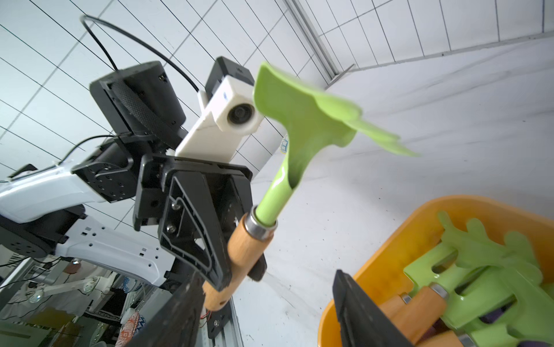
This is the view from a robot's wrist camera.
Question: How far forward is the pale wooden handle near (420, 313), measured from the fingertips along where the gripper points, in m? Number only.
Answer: 0.054

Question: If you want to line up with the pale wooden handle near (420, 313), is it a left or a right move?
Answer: right

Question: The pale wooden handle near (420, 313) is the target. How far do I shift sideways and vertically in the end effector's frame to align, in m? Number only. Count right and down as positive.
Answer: [0.149, 0.116]

